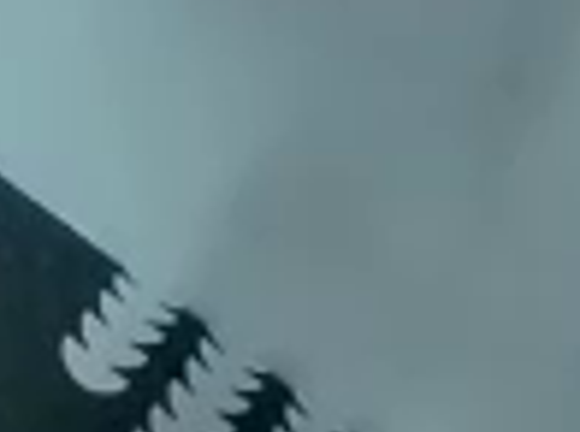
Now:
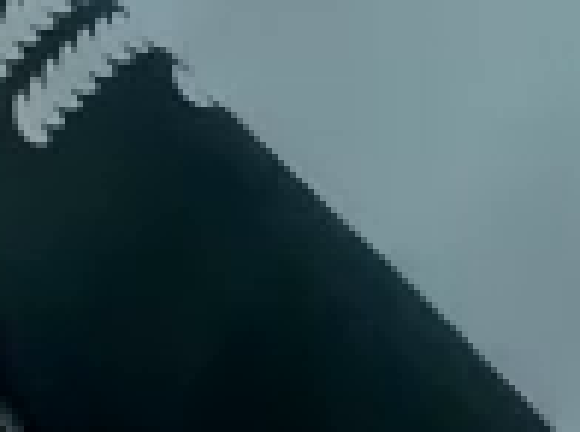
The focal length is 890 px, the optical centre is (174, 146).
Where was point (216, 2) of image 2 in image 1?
out of view
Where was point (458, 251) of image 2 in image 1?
out of view
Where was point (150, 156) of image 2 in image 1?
out of view
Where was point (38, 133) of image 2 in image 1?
out of view
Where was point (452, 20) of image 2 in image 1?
out of view
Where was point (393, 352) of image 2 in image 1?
out of view
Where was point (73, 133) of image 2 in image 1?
out of view
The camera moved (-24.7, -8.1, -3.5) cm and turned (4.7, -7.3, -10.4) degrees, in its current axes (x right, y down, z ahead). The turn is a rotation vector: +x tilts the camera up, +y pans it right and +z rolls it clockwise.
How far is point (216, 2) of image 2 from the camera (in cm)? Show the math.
Match in image 1: out of view, so can't triangulate
Estimated depth: about 69.6 cm
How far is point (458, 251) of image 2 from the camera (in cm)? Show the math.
Match in image 1: out of view, so can't triangulate
Estimated depth: about 62.1 cm
